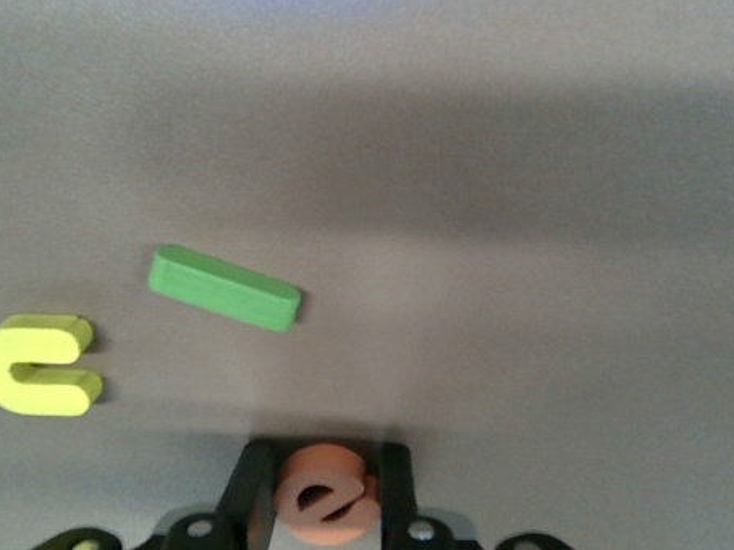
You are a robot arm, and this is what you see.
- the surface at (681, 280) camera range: 13.6 centimeters.
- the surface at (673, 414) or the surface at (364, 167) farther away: The surface at (673, 414).
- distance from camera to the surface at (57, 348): 13.8 centimeters.
